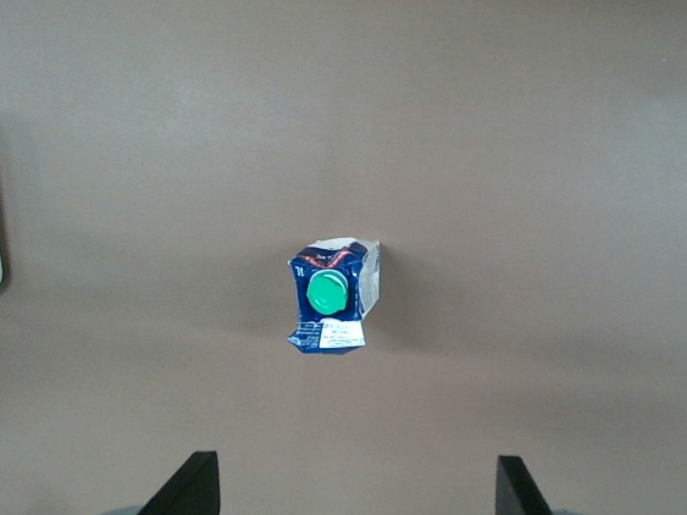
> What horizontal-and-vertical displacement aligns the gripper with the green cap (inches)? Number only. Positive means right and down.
-1.5, -1.6
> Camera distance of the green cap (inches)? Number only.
14.4
